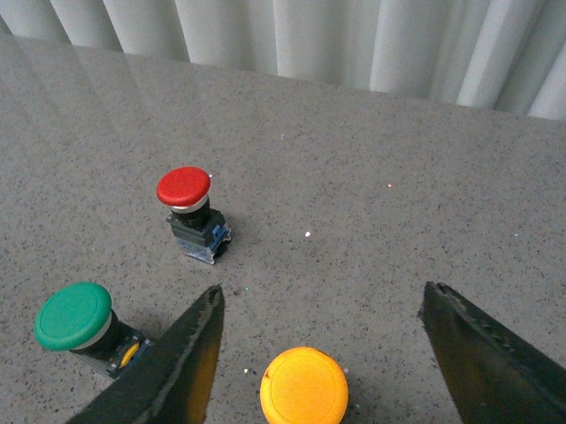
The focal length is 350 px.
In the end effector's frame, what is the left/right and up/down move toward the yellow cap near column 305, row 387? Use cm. 0.2 cm to the right, then 6.8 cm down
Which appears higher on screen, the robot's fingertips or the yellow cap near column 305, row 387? the robot's fingertips
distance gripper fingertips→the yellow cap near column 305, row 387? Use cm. 7.0 cm
